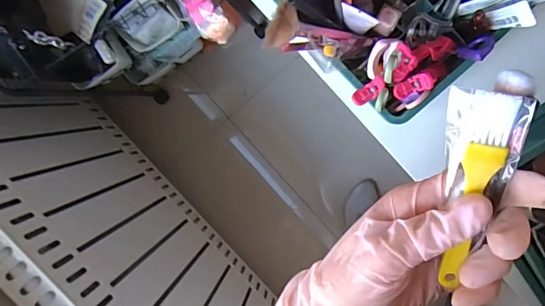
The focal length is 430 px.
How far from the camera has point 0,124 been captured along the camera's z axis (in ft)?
2.796

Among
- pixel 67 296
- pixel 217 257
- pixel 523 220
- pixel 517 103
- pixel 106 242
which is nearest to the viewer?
pixel 517 103

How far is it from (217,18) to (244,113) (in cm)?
85.2

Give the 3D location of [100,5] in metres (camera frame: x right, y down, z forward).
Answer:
(-0.271, -0.238, 0.716)

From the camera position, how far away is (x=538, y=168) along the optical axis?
39.9 centimetres

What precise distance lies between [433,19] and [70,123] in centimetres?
87.2

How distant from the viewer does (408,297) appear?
0.252m

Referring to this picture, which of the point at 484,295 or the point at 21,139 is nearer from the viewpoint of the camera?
the point at 484,295

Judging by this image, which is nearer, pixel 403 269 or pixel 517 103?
pixel 517 103

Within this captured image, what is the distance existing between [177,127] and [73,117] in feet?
0.953

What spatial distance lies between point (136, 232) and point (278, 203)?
66.4cm

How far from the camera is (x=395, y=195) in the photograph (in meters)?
0.241

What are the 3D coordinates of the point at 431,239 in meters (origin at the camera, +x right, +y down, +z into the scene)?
(0.082, 0.045, 0.215)

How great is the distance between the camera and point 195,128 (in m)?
1.305

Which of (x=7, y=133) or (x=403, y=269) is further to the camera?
(x=7, y=133)

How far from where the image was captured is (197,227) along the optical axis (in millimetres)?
1117

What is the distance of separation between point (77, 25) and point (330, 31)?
514mm

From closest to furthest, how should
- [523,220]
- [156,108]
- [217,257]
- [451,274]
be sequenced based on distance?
[523,220] → [451,274] → [217,257] → [156,108]

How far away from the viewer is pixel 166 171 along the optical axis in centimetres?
133.3

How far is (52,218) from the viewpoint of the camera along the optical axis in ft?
2.512

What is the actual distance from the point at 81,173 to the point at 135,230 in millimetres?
157

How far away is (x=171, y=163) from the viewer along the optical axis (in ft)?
4.372

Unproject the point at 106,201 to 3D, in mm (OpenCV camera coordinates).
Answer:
(-317, 91, 907)
